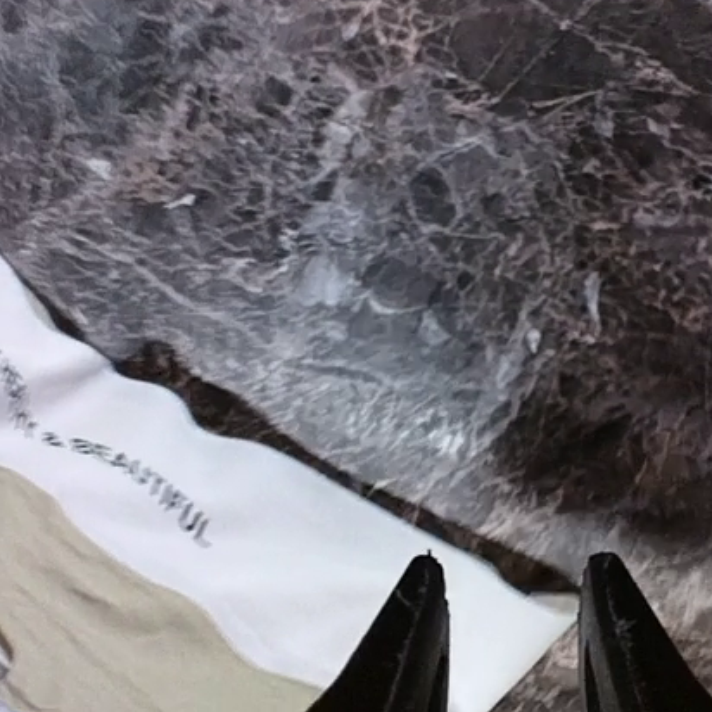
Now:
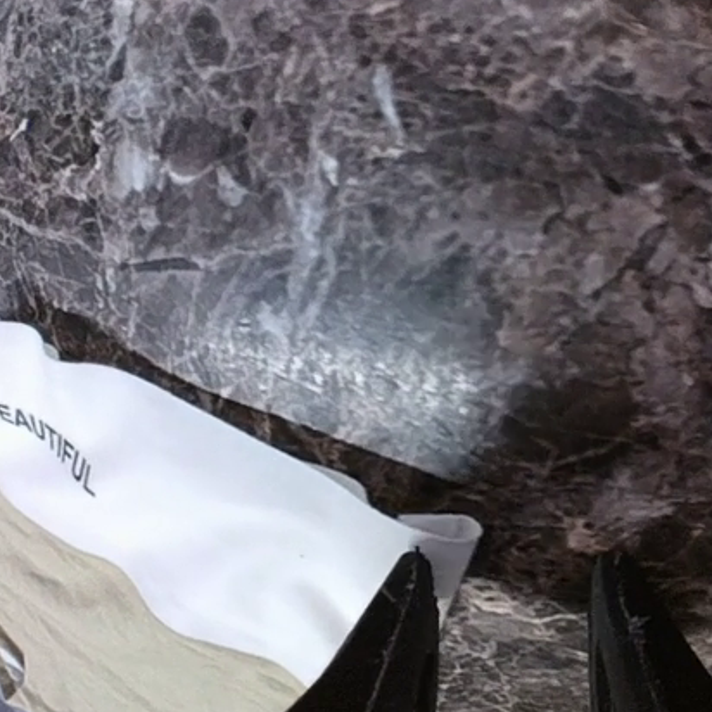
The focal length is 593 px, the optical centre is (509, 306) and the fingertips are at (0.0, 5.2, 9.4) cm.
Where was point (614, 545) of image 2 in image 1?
[675, 624]
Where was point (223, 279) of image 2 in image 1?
[405, 398]
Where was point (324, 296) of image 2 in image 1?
[502, 430]
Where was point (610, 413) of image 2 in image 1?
[699, 536]
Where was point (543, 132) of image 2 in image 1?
[703, 348]
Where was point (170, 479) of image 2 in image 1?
[299, 544]
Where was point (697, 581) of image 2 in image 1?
out of view
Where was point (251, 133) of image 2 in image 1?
[465, 293]
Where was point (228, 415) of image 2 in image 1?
[377, 500]
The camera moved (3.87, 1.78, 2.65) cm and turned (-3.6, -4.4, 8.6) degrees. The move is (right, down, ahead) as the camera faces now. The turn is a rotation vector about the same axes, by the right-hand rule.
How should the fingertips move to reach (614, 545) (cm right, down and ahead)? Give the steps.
In image 1: (675, 624)
Lens distortion: too large to triangulate
Depth by eye ≈ 9.1 cm
Right of the camera ≈ 1.7 cm
Down from the camera ≈ 3.9 cm
From the fingertips = (right, down, depth) − fingertips = (1.7, 3.9, 9.1) − (0.0, 5.2, 9.4) = (1.7, -1.3, -0.3) cm
Between the fingers? maybe
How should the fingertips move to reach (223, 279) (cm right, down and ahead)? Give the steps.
In image 1: (405, 398)
Lens distortion: too large to triangulate
Depth by eye ≈ 9.1 cm
Right of the camera ≈ -4.8 cm
Down from the camera ≈ -0.5 cm
From the fingertips = (right, down, depth) − fingertips = (-4.8, -0.5, 9.1) − (0.0, 5.2, 9.4) = (-4.8, -5.7, -0.3) cm
Between the fingers? no
